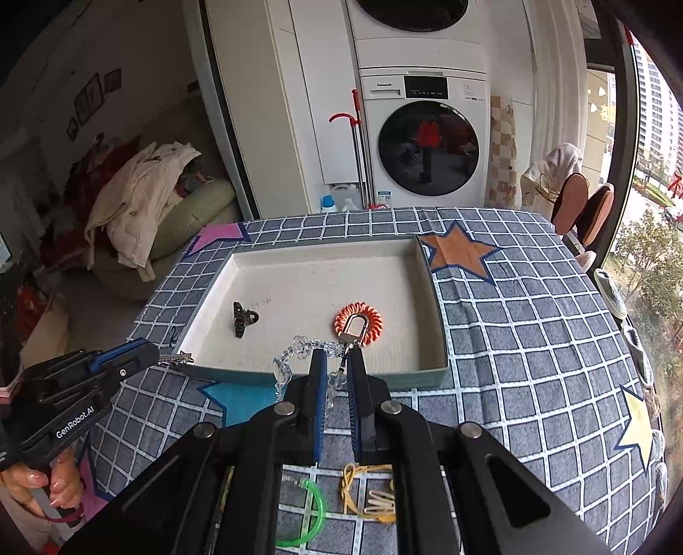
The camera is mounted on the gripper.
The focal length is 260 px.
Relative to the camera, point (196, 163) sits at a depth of 107.7 cm.
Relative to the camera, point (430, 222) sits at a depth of 43.5 cm.
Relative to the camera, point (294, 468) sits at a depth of 19.2 cm.
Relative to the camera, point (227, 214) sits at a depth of 113.6 cm.
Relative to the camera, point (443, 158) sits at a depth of 107.0 cm.
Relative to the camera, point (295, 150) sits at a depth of 94.8 cm.
